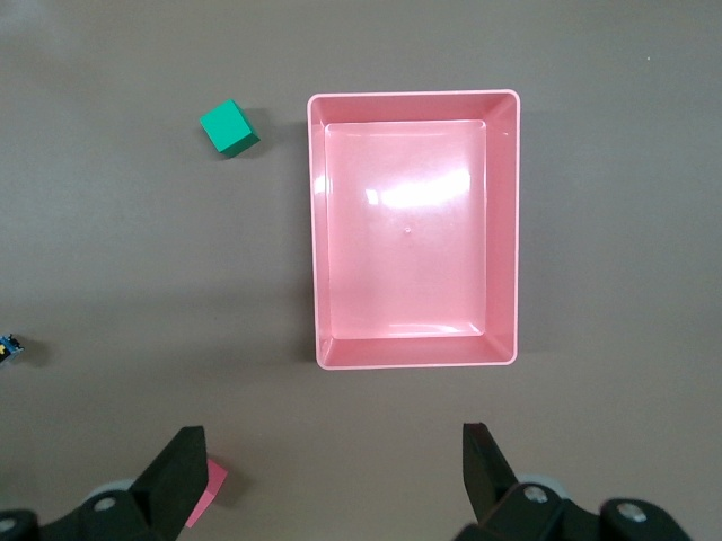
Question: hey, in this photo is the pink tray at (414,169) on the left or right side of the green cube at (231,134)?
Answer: Right

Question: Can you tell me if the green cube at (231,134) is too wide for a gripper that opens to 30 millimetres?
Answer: Yes

